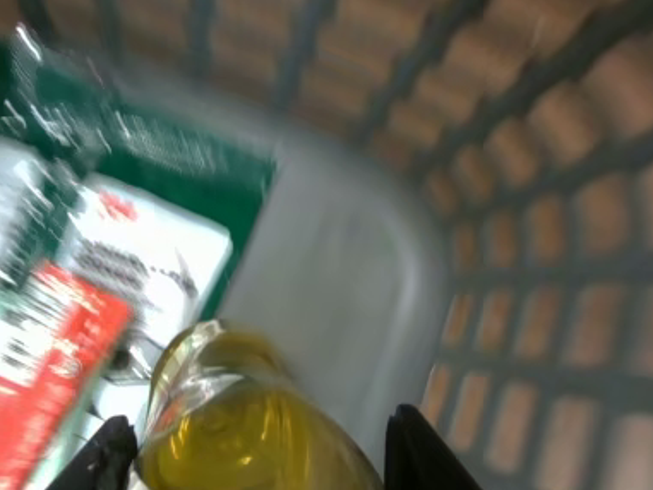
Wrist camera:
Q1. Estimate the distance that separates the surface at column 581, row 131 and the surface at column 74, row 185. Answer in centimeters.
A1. 17.4

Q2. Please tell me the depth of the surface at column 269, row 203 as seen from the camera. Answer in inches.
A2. 9.3

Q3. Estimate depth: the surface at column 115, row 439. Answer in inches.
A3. 3.1

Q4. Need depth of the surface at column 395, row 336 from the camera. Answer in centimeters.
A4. 24.1

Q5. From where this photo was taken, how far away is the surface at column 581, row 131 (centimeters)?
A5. 16.1

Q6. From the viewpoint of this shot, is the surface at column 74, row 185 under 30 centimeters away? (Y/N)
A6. Y

